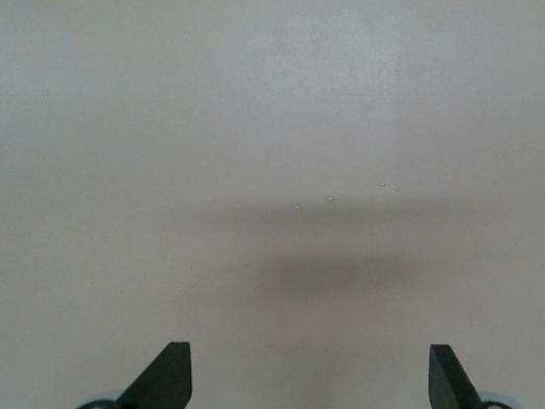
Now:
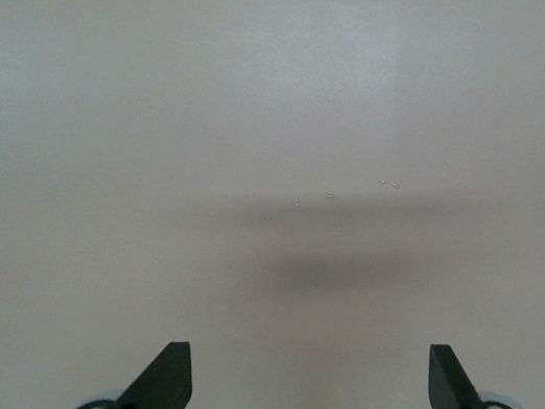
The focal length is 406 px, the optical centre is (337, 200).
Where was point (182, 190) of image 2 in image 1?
[182, 192]
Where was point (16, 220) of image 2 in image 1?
[17, 222]
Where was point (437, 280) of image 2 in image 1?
[437, 282]
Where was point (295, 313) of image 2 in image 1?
[296, 315]
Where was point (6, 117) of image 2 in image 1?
[8, 119]
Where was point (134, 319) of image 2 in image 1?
[134, 321]
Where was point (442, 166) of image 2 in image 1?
[441, 168]
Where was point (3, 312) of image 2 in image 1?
[4, 313]
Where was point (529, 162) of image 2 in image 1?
[529, 164]
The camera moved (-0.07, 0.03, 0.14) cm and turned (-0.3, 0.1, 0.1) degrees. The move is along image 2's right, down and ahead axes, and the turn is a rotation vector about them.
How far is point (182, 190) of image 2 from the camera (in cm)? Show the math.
Same point in image 1: (182, 192)
Lens distortion: small
Without the rotation = (182, 192) rotated by (0.3, -0.1, -0.1) degrees = (181, 190)
Shift in x = 181 - 182 = -1 px, too small to triangulate
Estimated depth ≈ 54.3 cm
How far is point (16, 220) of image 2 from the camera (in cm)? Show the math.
Same point in image 1: (17, 222)
Lens distortion: small
Without the rotation = (17, 222) rotated by (0.3, -0.1, -0.1) degrees = (16, 220)
Shift in x = 16 - 16 = 0 px, too small to triangulate
Estimated depth ≈ 55.5 cm
